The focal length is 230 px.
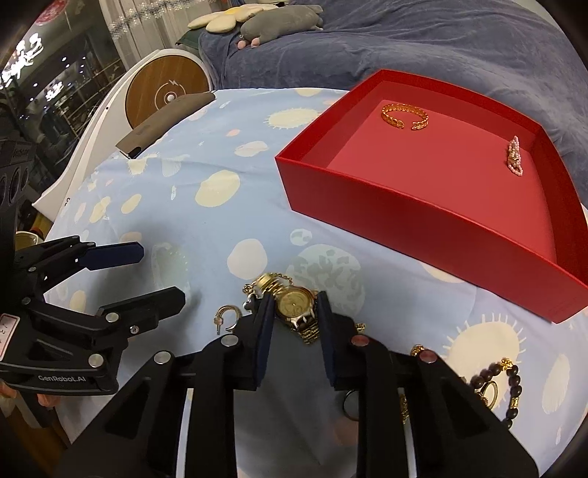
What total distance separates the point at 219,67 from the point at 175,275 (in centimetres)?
116.5

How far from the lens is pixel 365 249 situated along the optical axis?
140 millimetres

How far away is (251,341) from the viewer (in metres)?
0.08

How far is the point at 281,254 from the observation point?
0.15m

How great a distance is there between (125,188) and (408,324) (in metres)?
0.37

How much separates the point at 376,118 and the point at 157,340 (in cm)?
30.9

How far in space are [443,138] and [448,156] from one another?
3.5 centimetres

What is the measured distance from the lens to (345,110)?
183 mm

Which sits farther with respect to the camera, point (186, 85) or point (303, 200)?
point (186, 85)

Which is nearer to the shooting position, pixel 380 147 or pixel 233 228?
pixel 233 228

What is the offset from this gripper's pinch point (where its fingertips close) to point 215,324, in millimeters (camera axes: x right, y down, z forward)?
(-52, 18, 2)

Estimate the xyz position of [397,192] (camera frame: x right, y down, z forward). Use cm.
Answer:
(4.9, -2.2, 9.9)

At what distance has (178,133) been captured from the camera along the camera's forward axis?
311 millimetres

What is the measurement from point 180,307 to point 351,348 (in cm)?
9.9

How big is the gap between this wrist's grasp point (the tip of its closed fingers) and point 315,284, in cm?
1.6

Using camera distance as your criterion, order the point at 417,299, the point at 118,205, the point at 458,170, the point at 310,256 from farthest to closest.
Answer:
the point at 118,205 → the point at 458,170 → the point at 310,256 → the point at 417,299

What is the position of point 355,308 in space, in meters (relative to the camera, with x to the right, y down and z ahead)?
(0.035, 0.040, 0.123)

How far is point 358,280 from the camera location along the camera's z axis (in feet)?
0.42

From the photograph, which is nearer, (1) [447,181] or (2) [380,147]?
(1) [447,181]

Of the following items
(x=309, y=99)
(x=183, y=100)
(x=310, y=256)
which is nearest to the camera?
(x=310, y=256)

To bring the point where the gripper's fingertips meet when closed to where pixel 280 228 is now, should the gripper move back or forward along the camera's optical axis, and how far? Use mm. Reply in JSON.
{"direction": "forward", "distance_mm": 33}

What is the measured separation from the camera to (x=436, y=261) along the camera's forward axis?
4.59 inches

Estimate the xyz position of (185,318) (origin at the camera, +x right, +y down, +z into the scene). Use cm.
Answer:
(-7.5, 5.5, 13.6)

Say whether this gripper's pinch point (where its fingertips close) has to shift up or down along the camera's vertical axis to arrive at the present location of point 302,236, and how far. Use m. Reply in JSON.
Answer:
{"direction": "up", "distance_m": 0.038}

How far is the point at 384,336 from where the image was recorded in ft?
0.36

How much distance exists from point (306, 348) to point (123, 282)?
0.569 ft

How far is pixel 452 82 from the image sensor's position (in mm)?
400
